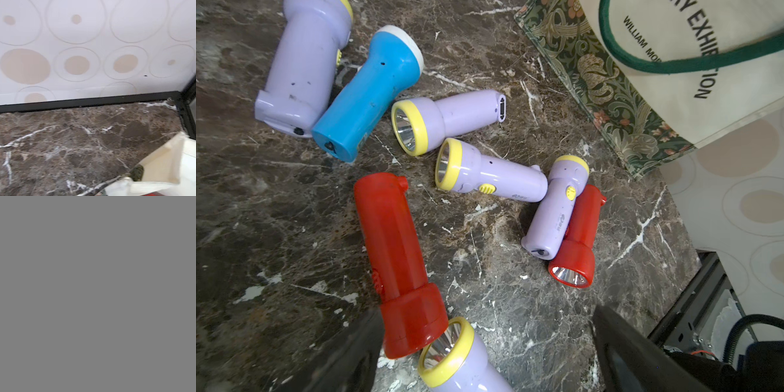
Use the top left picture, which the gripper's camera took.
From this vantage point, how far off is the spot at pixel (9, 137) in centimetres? 45.2 cm
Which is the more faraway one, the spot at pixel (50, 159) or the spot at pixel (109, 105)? the spot at pixel (109, 105)
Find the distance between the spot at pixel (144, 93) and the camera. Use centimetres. 57.4 cm
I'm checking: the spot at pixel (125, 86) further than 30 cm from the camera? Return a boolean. true
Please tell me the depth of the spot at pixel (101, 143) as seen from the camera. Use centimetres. 46.6 cm
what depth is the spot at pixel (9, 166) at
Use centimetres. 41.9 cm
